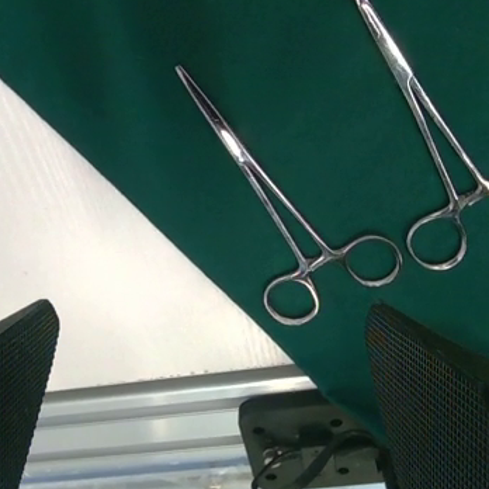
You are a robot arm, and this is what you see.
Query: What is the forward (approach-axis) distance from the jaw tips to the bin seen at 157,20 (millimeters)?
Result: The camera can't see the bin from here.
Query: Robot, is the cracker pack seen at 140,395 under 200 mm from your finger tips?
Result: I don't see a cracker pack.
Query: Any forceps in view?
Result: Yep
